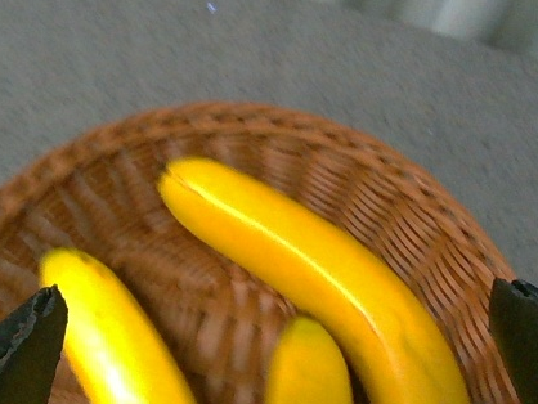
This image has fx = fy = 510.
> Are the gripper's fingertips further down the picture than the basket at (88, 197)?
Yes.
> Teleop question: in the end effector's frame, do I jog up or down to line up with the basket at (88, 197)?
The gripper should go down.
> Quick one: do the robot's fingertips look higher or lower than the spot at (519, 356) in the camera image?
The robot's fingertips are higher in the camera image.
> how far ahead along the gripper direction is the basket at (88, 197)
13.8 cm more.
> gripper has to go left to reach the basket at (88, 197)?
Yes
